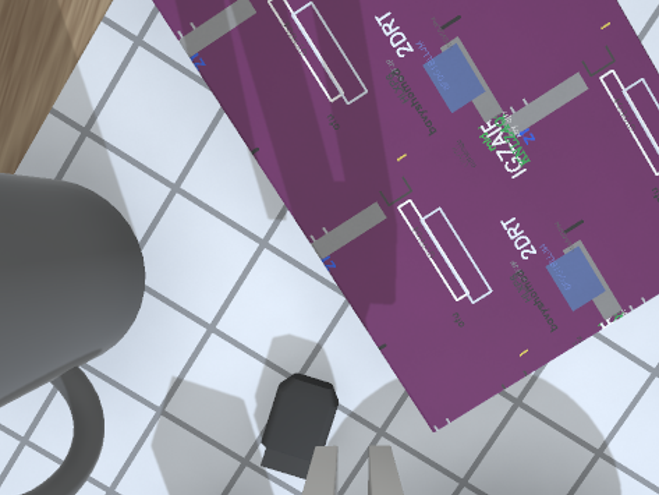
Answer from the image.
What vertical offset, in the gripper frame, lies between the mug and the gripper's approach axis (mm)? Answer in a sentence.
Jog 59 millimeters up.
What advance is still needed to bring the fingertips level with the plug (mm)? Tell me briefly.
39 millimeters ahead.
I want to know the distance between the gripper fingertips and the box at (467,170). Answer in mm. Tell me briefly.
Around 104 millimeters, I'd say.
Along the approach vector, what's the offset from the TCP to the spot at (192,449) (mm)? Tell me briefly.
Approx. 52 millimeters.
